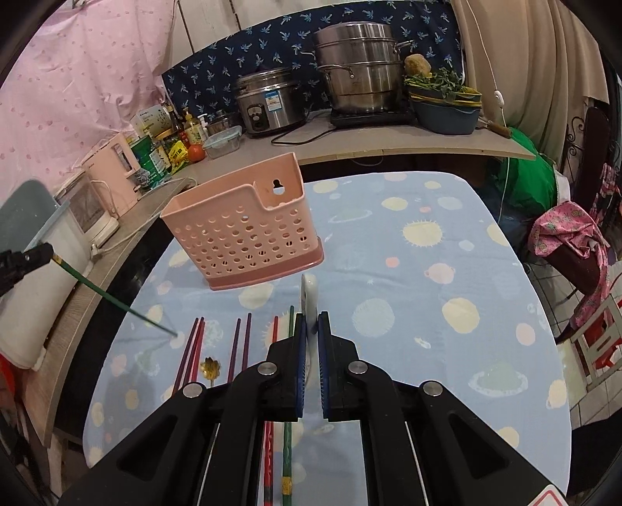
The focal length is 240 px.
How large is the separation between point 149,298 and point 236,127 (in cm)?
73.8

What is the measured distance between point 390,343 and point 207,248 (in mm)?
252

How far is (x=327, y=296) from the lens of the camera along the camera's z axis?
0.974ft

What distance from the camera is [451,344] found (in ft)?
0.690

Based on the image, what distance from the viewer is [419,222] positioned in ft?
1.159

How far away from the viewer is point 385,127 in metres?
0.658

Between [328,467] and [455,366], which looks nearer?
[328,467]

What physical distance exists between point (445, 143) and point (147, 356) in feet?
2.598

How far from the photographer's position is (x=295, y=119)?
79.7 cm

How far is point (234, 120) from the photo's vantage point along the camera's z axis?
92.4 centimetres

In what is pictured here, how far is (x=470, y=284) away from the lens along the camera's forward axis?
0.253 metres

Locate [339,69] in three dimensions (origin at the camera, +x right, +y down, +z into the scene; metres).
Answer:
(0.081, -0.571, 0.545)

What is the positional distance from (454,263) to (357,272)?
0.441ft

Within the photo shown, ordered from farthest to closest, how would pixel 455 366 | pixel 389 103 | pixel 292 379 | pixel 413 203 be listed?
1. pixel 389 103
2. pixel 413 203
3. pixel 455 366
4. pixel 292 379

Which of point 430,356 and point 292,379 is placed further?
point 430,356

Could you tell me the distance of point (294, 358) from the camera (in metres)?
0.083

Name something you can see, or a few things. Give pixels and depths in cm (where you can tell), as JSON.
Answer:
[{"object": "blue tablecloth", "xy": [427, 233], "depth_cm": 33.2}, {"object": "white spoon", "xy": [309, 300]}, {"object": "gold spoon", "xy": [210, 367], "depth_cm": 25.2}]

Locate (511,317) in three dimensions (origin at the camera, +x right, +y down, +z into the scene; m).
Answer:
(0.233, 0.065, 0.206)
